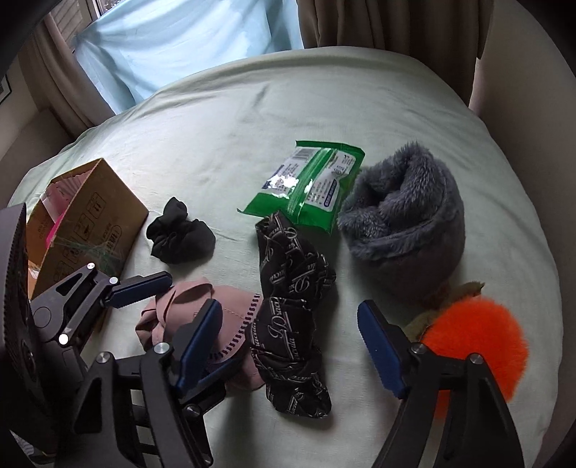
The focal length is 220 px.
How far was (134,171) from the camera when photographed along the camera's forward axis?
1.010 feet

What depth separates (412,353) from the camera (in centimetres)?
6.7

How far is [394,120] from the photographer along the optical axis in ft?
0.779

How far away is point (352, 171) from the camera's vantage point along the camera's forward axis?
0.183 m

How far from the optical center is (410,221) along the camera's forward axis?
101mm

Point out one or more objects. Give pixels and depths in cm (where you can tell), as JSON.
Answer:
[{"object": "cardboard box", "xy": [90, 226]}, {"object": "orange pom-pom", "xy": [475, 349]}, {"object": "pale green bed sheet", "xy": [288, 108], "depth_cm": 29.5}, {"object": "black patterned scarf", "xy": [295, 313], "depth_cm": 10.5}]

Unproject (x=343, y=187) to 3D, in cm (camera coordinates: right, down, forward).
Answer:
(4.5, -4.7, 17.2)

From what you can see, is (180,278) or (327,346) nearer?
(327,346)

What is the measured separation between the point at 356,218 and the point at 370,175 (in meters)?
0.030

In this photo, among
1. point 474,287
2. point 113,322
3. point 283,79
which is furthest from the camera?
point 283,79

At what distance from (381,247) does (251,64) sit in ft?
1.782

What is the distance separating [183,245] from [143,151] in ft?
1.036

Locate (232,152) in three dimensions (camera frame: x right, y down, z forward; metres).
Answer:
(-0.070, -0.118, 0.259)

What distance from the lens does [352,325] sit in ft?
0.440

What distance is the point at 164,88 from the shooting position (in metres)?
0.470

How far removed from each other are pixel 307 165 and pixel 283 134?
11.2 centimetres

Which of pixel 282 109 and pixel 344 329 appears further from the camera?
pixel 282 109

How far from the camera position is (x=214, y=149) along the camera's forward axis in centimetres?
27.2
